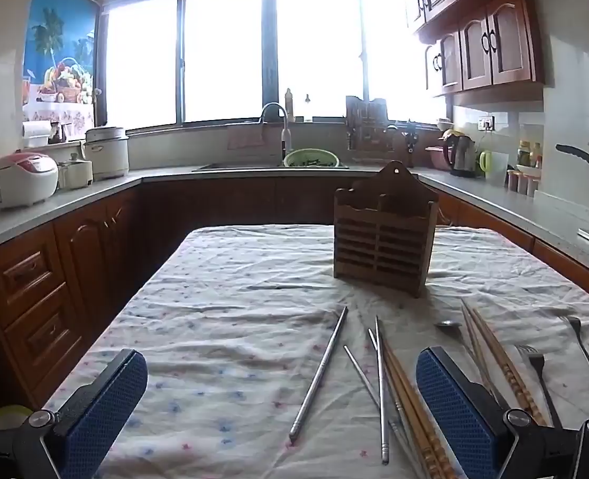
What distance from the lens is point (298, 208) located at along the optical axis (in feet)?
5.263

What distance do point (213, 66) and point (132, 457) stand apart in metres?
2.413

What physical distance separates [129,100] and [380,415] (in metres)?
2.607

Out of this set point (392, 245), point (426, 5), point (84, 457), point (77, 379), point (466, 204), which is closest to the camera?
point (84, 457)

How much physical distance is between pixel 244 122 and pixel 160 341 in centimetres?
188.5

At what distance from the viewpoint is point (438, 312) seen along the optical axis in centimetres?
40.4

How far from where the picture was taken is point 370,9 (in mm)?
1935

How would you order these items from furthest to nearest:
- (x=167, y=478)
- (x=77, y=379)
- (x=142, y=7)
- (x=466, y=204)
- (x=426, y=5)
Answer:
(x=142, y=7) → (x=426, y=5) → (x=466, y=204) → (x=77, y=379) → (x=167, y=478)

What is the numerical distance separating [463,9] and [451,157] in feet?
2.661

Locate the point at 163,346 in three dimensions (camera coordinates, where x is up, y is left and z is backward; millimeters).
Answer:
(-119, 147, -333)

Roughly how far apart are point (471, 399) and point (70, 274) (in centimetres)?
126.7

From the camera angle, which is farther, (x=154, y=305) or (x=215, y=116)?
(x=215, y=116)

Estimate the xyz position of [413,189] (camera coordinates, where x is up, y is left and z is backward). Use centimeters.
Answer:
(7.8, -18.2, -47.6)

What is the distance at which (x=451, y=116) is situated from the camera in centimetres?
211.5

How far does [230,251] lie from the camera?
618mm

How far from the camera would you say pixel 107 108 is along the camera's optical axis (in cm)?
212.1

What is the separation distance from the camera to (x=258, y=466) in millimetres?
194

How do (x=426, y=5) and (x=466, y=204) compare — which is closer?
(x=466, y=204)

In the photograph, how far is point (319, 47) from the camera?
2.035 m

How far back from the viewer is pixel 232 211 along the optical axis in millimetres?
1610

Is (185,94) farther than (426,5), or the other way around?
(185,94)

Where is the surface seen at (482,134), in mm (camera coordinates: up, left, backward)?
(663, -1173, -1720)

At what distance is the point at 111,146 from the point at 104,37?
1.253 m
